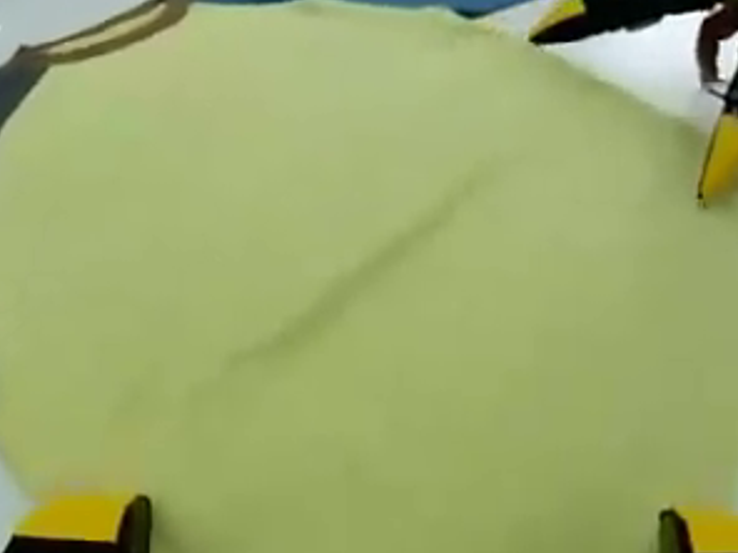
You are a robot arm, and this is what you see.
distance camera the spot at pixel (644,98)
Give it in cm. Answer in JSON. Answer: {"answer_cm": 30.6}
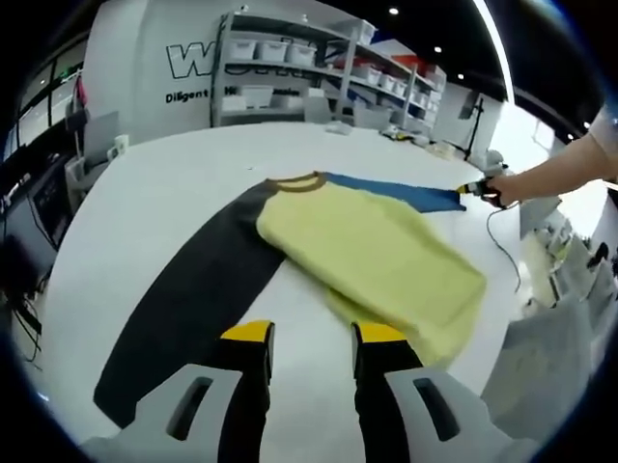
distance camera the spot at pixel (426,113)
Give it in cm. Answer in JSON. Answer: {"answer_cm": 373.2}
